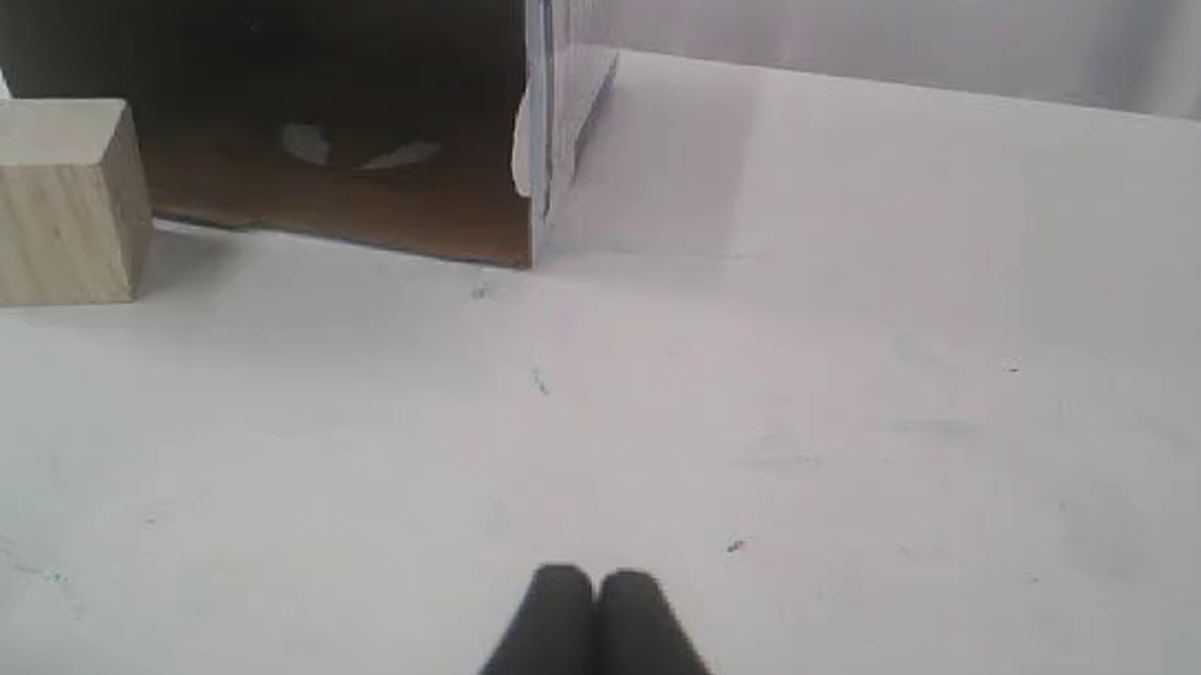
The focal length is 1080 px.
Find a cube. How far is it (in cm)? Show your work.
Pixel: (38, 187)
Opposite edges: (36, 99), (41, 303)
Apparent size = √((41 - 36)² + (303 - 99)²) = 204 px
Actual size ≈ 8.1 cm
Distance from the camera = focal length × actual size / apparent size = 1080 × 8.1 / 204 = 42.9 cm
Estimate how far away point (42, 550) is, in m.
0.330
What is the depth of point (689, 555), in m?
0.345
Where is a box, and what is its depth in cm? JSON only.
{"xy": [375, 62], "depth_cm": 63.6}
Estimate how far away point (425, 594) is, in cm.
32.5
